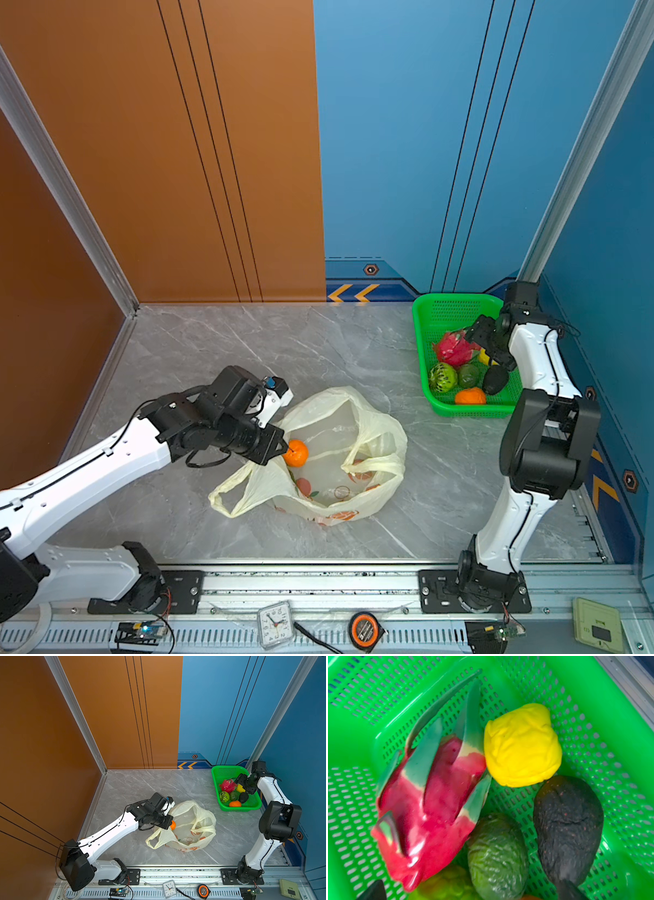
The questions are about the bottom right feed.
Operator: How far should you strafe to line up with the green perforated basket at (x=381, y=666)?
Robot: Left 9.6cm
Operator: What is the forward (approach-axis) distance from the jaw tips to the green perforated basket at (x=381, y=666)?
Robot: 17.5cm
